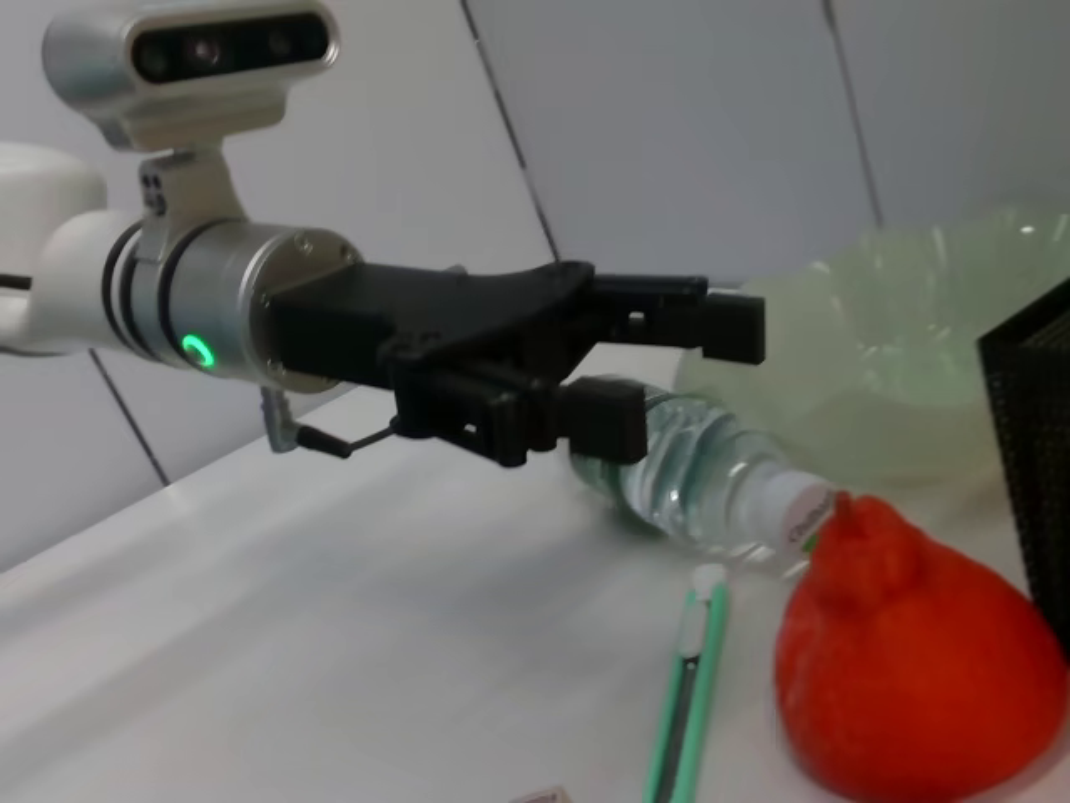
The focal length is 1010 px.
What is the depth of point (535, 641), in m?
0.43
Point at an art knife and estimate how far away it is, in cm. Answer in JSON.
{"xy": [689, 676], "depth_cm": 36.8}
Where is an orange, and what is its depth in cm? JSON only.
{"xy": [913, 661], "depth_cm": 27.0}
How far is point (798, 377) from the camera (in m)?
0.54
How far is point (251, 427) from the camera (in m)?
0.87
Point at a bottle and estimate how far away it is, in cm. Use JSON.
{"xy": [711, 477], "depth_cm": 41.7}
